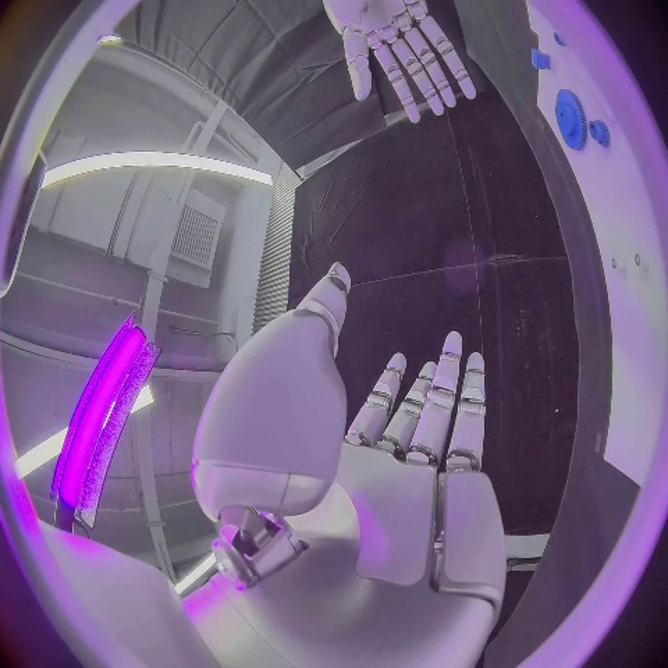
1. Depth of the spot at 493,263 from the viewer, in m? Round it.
0.5
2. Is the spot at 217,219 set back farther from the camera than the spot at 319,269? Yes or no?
Yes
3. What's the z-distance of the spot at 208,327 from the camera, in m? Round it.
2.0
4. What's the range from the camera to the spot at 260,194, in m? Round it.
1.9
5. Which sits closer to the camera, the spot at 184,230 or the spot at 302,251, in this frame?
spot at 302,251
